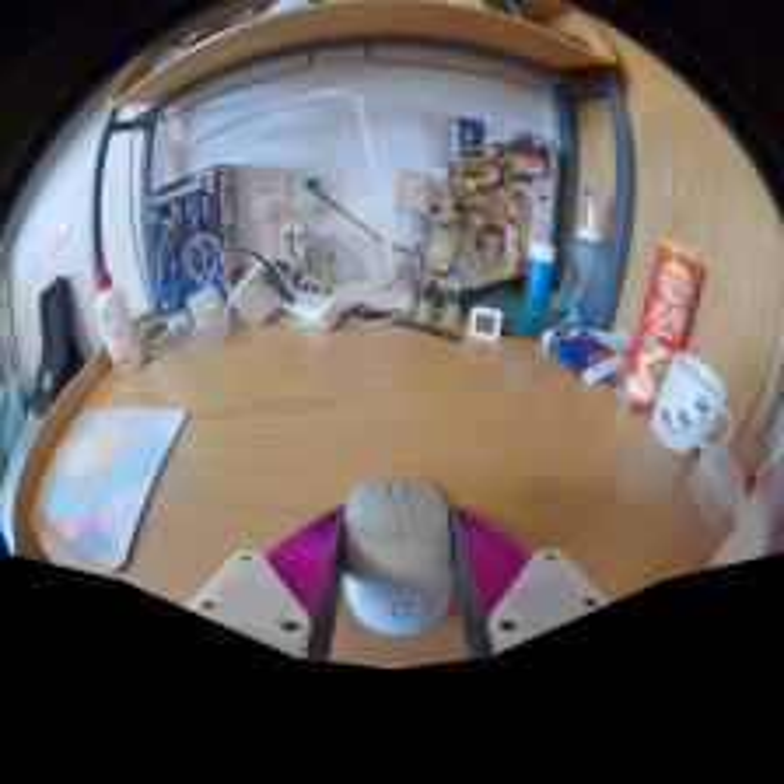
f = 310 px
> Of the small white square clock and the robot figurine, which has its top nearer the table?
small white square clock
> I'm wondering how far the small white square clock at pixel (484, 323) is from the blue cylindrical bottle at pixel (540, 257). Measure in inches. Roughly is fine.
7
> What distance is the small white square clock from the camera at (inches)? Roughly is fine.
16
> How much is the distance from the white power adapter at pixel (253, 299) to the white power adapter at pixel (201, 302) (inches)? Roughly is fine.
5
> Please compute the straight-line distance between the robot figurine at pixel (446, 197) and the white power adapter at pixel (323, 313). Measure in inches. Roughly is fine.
10
